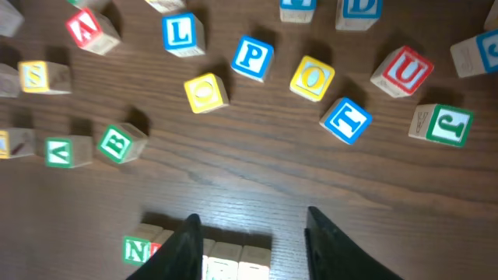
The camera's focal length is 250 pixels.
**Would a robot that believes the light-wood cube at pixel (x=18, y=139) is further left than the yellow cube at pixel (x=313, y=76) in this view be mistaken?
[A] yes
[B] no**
B

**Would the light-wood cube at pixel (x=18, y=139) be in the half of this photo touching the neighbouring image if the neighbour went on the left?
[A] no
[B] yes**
B

